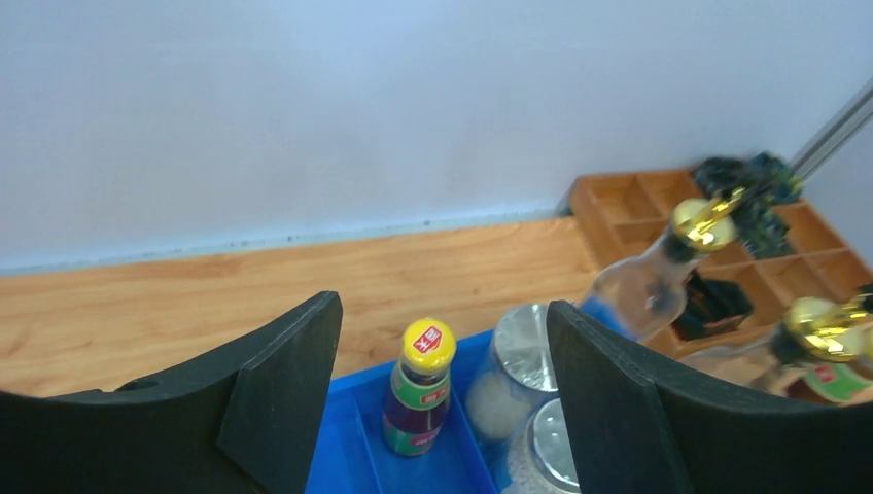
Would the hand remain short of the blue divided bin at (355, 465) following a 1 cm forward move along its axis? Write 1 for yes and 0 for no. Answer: 1
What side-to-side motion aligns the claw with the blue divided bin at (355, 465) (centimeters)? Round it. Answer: 8 cm to the left.
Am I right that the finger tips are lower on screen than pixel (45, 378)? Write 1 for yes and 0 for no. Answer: 0.
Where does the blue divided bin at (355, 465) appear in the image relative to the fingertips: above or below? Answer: Below.
